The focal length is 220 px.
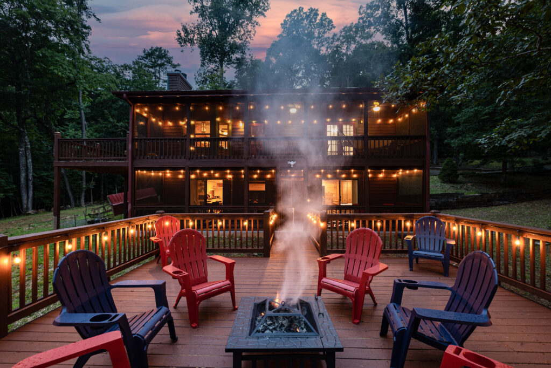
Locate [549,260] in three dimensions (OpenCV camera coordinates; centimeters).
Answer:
(709, 198, 578)

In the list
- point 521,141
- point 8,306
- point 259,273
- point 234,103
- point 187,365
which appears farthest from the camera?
point 234,103

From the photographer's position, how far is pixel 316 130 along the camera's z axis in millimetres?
11395

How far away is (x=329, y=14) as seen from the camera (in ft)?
78.7

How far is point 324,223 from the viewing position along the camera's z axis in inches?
204

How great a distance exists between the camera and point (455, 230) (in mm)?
4826

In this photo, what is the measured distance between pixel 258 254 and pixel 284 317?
12.2 ft

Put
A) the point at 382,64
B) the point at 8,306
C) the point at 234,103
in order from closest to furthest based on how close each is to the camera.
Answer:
the point at 8,306 < the point at 234,103 < the point at 382,64

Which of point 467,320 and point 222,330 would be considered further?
point 222,330

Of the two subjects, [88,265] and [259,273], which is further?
[259,273]

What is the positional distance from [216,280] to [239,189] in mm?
8240

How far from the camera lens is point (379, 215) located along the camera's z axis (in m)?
5.52

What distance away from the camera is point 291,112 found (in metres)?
10.5

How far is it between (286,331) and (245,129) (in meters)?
8.21

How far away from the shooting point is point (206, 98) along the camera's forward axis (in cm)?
935

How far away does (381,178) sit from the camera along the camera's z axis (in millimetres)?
11656

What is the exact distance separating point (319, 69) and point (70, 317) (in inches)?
1049

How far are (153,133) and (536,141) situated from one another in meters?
14.7

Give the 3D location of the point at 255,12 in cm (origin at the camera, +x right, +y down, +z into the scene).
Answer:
(-191, -1624, 2109)

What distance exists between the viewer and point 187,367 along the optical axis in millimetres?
2051

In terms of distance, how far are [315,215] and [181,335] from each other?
14.7 ft

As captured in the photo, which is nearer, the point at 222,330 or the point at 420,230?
the point at 222,330

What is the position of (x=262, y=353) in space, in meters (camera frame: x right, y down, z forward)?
(-0.10, 1.32, 1.74)
